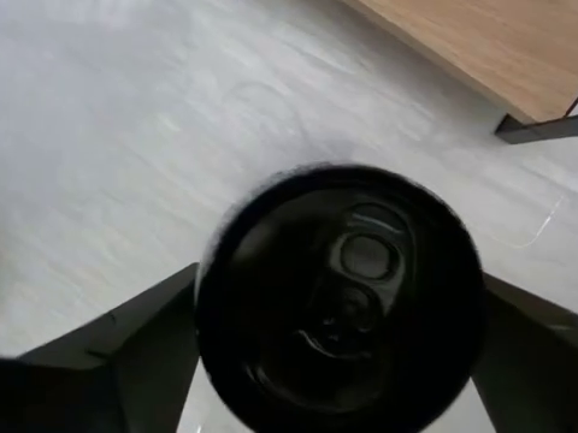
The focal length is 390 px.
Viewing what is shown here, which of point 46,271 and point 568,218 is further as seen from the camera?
point 46,271

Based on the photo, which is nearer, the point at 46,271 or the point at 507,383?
the point at 507,383

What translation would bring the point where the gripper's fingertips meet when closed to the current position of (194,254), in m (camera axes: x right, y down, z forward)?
(-0.070, 0.005, 0.129)

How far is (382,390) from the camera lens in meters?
0.085

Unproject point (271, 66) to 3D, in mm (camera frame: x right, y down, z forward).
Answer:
(-10, -84, 218)

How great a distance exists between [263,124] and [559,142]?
163mm

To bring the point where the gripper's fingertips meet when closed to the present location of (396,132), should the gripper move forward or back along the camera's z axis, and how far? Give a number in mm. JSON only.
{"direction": "forward", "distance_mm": 107}

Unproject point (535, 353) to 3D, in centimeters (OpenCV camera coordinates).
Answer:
(4.8, 2.7, 7.5)

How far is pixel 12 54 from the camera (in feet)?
0.766

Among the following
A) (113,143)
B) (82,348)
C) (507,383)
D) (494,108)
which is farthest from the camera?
(113,143)

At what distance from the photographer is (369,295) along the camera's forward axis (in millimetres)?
86

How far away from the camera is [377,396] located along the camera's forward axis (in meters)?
0.085

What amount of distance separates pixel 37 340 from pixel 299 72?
0.787ft

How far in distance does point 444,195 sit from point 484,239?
0.112 feet

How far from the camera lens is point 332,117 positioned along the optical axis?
218mm

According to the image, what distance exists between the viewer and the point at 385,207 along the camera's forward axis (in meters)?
0.086

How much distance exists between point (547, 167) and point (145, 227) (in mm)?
234

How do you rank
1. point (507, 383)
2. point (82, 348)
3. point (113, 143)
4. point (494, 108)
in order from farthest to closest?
point (113, 143) → point (494, 108) → point (507, 383) → point (82, 348)

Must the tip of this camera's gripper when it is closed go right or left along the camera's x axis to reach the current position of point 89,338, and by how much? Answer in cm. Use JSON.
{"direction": "left", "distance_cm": 4.4}

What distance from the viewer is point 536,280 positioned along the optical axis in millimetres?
217

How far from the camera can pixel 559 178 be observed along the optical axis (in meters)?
0.209

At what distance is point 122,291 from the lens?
0.246 metres

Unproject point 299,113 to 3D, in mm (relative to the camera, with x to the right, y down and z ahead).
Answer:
(6, -58, 220)

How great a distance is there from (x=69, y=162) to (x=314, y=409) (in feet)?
0.726

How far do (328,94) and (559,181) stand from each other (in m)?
0.136

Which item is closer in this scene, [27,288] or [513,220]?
[513,220]

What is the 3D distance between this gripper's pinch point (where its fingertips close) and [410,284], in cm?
2.8
